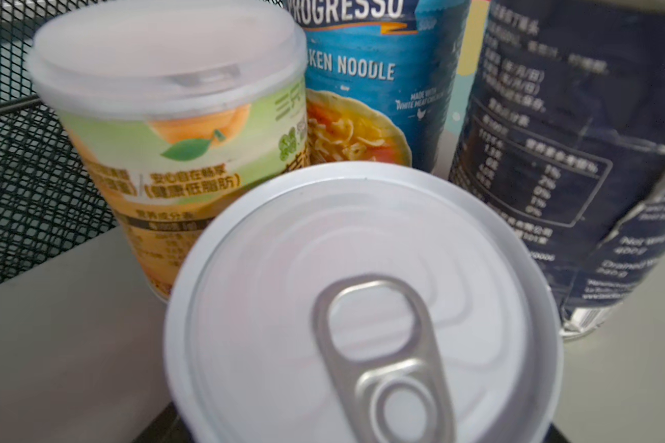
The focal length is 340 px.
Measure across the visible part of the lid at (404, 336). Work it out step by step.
Physical span ≈ 7.3 cm
Opposite edges: (165, 336), (559, 336)
Apparent span = 559 - 165 = 394 px
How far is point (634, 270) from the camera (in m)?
0.10
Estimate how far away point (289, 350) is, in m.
0.06
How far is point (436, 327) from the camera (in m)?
0.07
